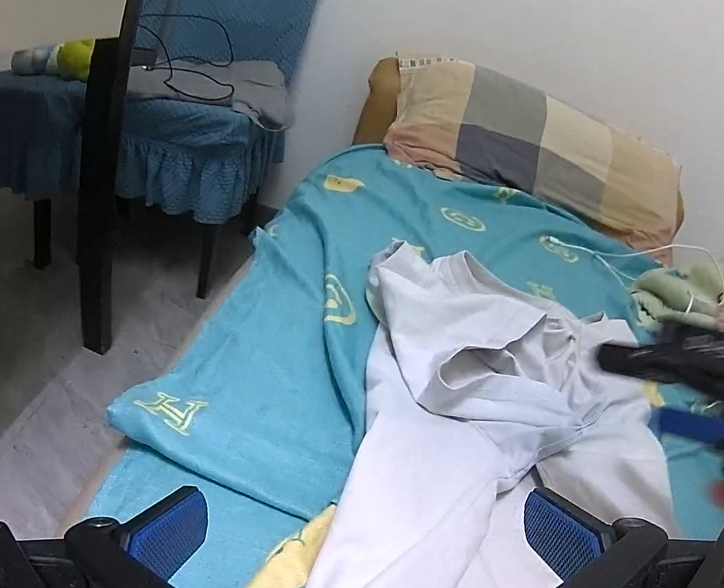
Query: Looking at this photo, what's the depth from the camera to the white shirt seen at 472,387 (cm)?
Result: 35.6 cm or so.
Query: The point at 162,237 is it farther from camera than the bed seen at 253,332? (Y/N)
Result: Y
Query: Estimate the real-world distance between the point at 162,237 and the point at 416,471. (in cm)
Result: ~113.6 cm
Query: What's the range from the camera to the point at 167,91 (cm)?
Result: It's 89.5 cm away.
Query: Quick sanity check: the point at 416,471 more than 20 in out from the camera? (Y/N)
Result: N
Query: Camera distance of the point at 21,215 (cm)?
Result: Around 116.5 cm.
